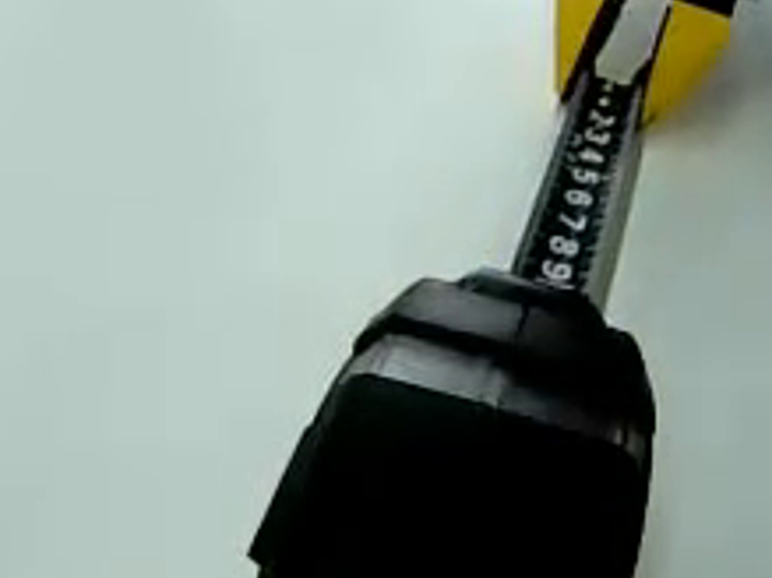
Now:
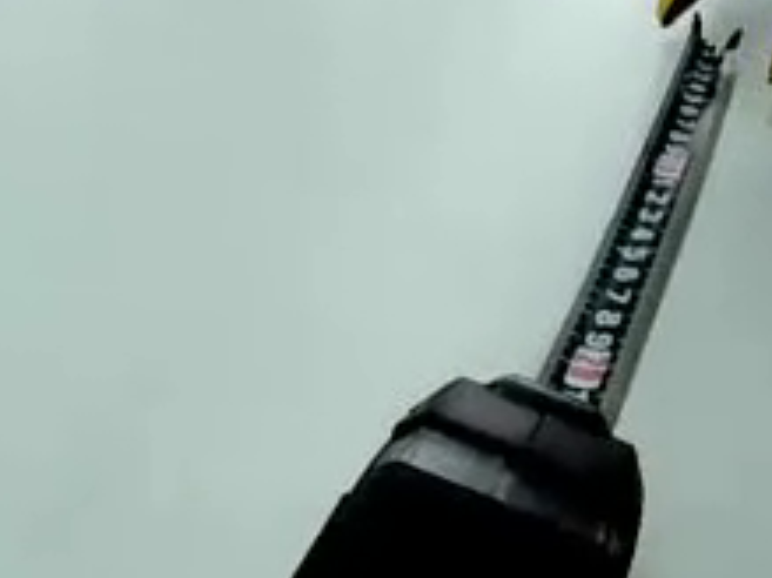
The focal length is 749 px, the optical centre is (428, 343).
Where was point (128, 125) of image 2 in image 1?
[53, 96]
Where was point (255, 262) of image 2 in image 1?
[194, 222]
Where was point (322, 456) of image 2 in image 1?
[282, 416]
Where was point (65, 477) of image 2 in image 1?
[12, 464]
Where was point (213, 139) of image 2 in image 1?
[141, 102]
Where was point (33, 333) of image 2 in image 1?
out of view
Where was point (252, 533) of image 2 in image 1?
[215, 505]
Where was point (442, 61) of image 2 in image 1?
[373, 10]
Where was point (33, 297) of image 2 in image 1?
out of view
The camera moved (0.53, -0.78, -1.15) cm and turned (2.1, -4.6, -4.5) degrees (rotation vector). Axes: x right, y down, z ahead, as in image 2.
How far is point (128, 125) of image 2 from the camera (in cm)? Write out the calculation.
Same point in image 1: (53, 96)
Lens distortion: too large to triangulate
Estimated depth: about 28.3 cm
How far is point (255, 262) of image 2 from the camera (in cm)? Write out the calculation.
Same point in image 1: (194, 222)
Lens distortion: too large to triangulate
Estimated depth: about 24.2 cm
